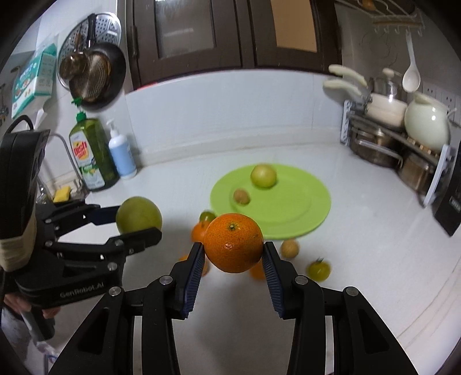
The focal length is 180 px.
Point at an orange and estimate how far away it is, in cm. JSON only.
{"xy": [232, 241], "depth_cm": 10.3}
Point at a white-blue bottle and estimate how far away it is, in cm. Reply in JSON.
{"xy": [119, 146], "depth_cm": 39.7}
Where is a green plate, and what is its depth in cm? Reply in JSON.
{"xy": [288, 210], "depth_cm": 29.3}
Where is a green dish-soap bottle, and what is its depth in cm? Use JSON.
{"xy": [87, 137], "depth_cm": 33.2}
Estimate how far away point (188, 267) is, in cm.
8.7
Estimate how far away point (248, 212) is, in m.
0.298
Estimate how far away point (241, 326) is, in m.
0.157
